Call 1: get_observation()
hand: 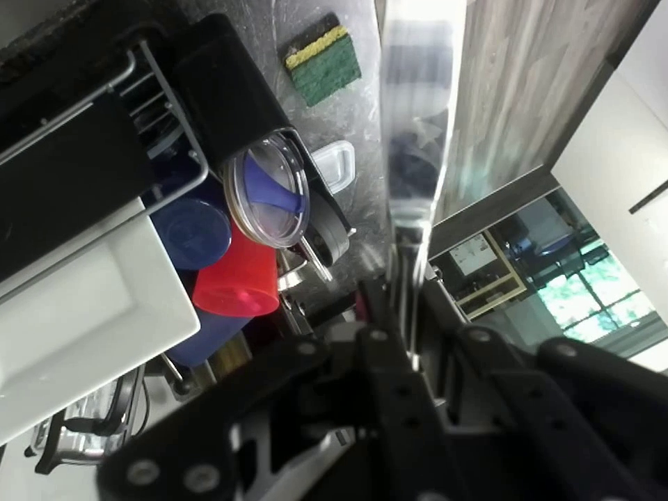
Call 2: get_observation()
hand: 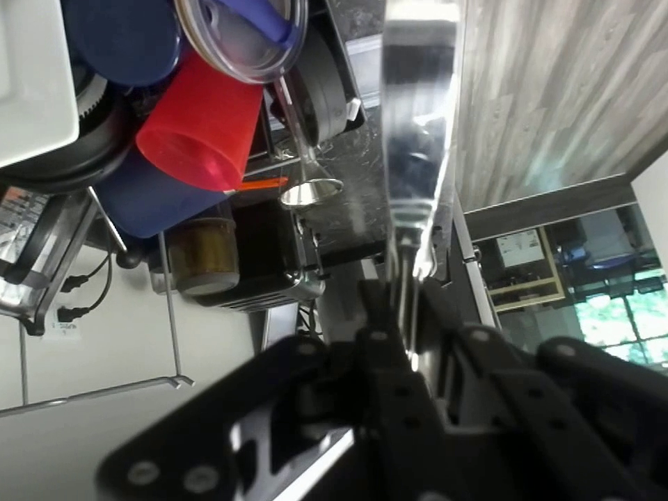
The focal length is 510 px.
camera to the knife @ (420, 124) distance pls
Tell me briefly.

That's 14.7 cm.

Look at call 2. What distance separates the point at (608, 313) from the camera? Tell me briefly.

It's 535.4 cm away.

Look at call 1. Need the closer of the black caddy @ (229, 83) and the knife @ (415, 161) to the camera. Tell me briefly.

That's the knife.

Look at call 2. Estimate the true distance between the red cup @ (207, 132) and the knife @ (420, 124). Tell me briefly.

Estimated: 21.1 cm.

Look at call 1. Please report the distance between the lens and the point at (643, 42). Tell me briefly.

That's 317.1 cm.

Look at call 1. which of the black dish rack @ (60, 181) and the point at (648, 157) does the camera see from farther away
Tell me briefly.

The more distant is the point at (648, 157).

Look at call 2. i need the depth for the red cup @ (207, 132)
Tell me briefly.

Around 32.5 cm.

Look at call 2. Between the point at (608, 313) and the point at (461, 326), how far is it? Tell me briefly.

593.9 cm or so.

